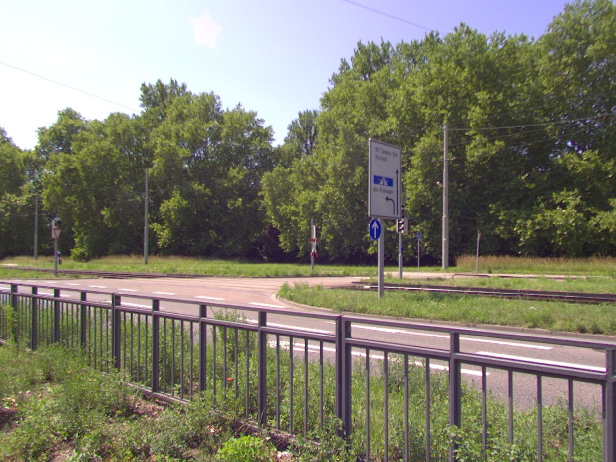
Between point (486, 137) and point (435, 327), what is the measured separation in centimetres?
3385

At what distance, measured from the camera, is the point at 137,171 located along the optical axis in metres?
71.7

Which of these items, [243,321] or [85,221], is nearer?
[243,321]

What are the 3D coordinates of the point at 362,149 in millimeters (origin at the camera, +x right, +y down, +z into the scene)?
(5413, -7743, 48867)

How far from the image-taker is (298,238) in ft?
205

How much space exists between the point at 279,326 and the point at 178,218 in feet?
173

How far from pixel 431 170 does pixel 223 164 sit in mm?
33799

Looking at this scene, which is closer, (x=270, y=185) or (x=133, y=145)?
(x=270, y=185)

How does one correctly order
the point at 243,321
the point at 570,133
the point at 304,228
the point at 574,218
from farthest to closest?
the point at 304,228 > the point at 570,133 > the point at 574,218 > the point at 243,321

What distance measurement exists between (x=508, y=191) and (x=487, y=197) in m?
2.04

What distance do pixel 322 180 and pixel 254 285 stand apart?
1327 inches

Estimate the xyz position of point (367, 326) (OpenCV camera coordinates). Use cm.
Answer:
(137, 213, 1129)

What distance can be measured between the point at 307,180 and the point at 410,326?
140ft

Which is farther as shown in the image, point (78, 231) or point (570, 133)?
point (78, 231)

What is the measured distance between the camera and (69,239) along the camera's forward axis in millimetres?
79733

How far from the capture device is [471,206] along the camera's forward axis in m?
43.5

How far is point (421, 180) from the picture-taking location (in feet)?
141

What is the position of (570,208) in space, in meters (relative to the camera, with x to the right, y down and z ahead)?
(19.73, -1.65, 37.12)

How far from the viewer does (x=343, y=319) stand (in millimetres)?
12480

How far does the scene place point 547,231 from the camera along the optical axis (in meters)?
37.5

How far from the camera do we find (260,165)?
239ft

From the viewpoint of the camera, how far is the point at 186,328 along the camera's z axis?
10.2 meters

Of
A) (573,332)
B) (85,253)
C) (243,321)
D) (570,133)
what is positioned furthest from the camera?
(85,253)
